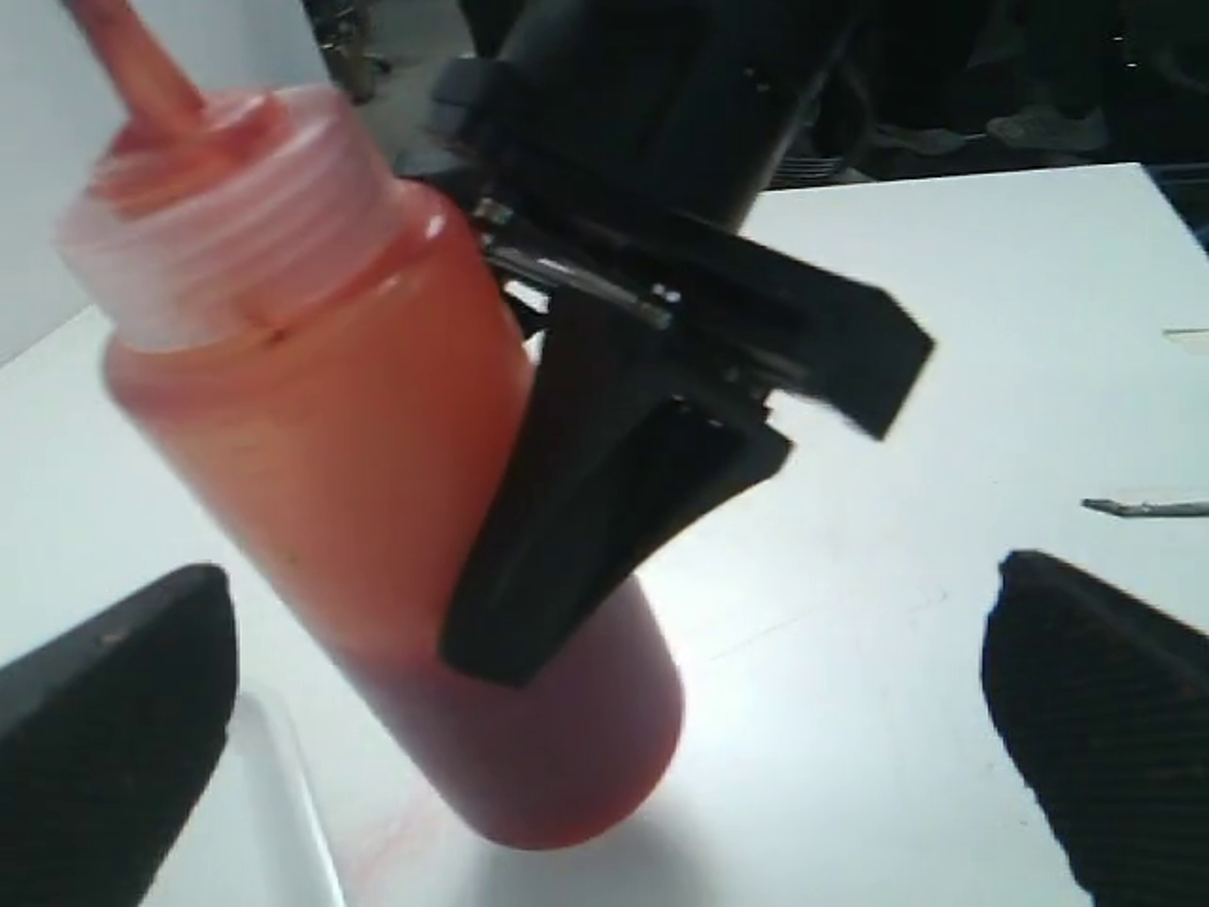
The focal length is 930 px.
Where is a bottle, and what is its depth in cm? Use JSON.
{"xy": [316, 354], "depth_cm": 12.4}
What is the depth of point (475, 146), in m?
0.142
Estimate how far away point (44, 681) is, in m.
0.080
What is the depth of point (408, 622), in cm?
15.4
